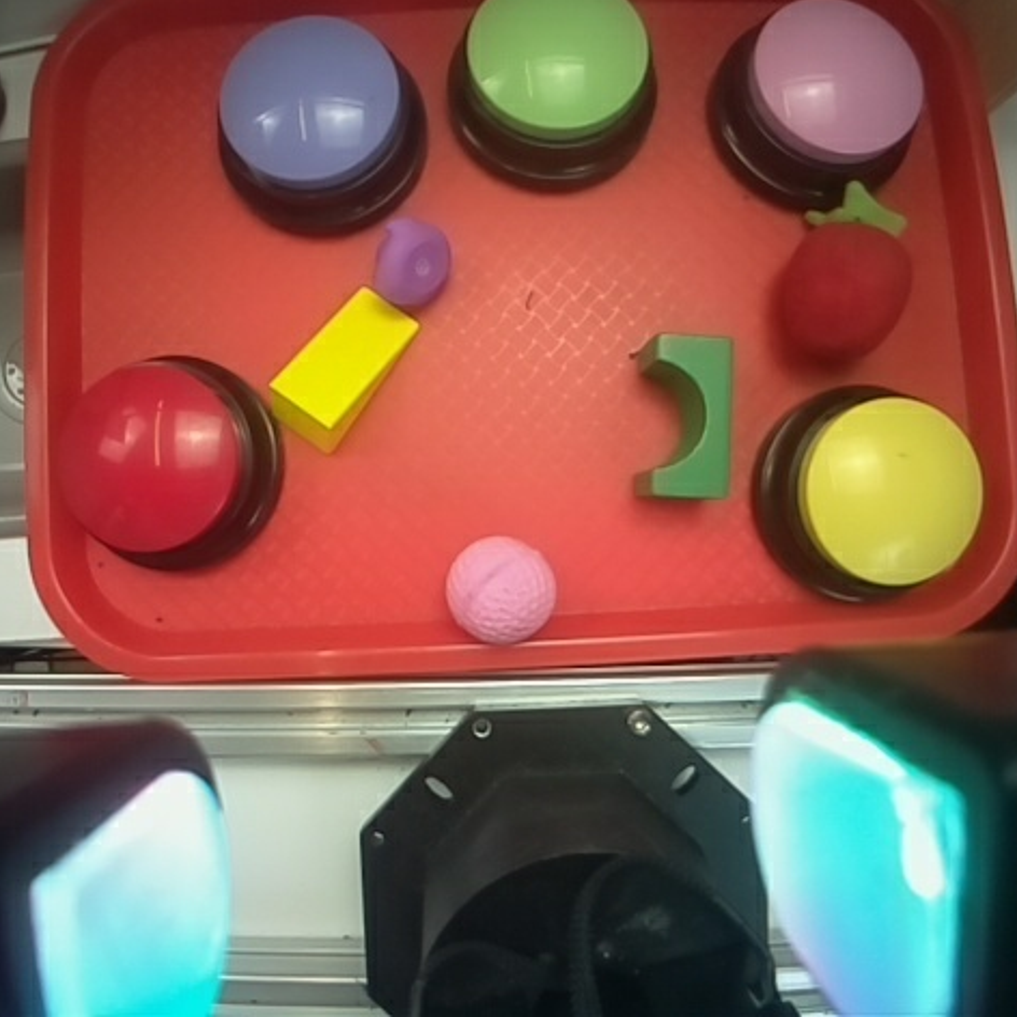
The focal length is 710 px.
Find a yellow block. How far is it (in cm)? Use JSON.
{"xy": [345, 367], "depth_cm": 28.7}
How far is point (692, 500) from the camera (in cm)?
30.2
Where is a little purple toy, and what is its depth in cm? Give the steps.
Pixel: (414, 257)
Opposite edges: (400, 306), (426, 222)
Span in the image = √((426 - 400)² + (306 - 222)²) = 88 px
Real span ≈ 3.5 cm
Distance = focal length × real span / span in the image = 710 × 3.5 / 88 = 28.2 cm
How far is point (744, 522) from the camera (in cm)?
30.2
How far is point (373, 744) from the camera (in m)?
0.29
